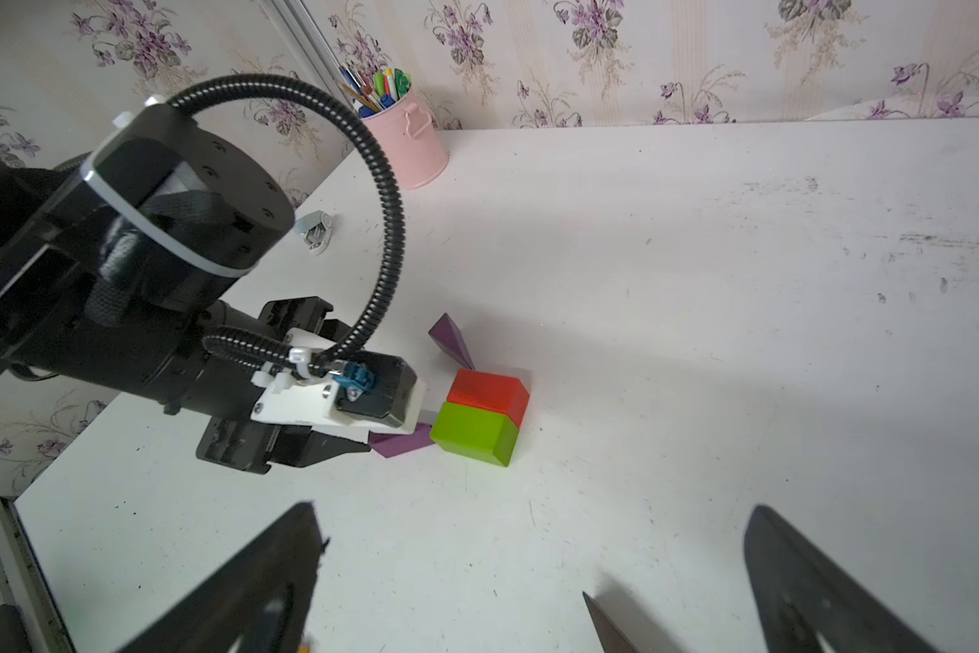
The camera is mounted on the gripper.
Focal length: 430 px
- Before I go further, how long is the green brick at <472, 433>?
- 2.6 inches
